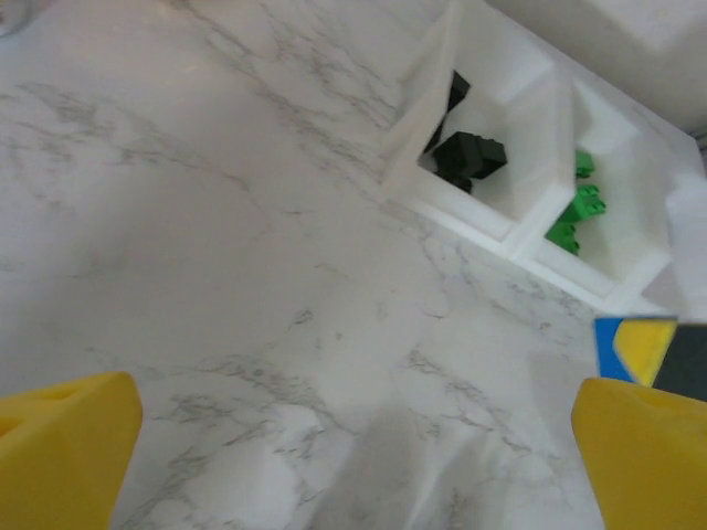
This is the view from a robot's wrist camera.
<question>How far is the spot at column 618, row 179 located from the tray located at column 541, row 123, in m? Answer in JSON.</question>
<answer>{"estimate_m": 0.125}</answer>
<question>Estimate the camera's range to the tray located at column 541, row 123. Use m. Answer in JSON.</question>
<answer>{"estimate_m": 0.356}</answer>
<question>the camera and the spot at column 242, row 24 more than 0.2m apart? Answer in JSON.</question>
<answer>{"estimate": true}</answer>
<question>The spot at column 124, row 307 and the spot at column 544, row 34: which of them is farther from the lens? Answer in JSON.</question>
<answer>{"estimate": "spot at column 544, row 34"}</answer>
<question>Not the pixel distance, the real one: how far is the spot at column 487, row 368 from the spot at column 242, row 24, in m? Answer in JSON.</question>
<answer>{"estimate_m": 0.320}</answer>
